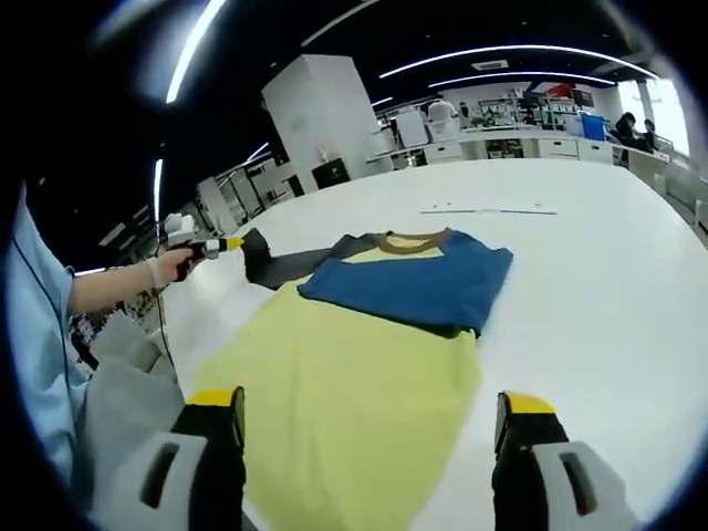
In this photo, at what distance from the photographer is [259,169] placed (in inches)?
194.08

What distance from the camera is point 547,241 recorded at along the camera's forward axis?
0.264 metres

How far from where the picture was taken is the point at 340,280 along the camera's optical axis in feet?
1.163

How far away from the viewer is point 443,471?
113 mm

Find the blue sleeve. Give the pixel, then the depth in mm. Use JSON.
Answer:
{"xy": [415, 282], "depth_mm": 287}

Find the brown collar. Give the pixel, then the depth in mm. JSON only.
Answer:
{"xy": [407, 239], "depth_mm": 396}

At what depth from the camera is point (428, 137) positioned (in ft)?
6.607

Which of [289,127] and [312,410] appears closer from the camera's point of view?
[312,410]

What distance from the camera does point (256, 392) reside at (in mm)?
225

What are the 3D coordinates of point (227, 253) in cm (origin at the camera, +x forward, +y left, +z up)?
(93.9, 65.3, 14.1)

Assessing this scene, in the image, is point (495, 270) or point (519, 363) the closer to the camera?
point (519, 363)

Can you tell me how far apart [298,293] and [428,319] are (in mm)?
234

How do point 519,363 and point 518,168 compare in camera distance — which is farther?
point 518,168

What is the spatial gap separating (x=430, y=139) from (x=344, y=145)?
1.066 m

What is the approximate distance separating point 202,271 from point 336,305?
92.4 cm

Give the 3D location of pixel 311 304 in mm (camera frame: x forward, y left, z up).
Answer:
(334, 82, -30)

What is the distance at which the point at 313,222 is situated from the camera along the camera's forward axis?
740 millimetres

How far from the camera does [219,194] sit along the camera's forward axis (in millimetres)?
4630

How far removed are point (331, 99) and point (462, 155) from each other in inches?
69.92

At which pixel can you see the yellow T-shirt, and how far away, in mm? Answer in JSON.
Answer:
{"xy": [343, 387], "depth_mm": 201}
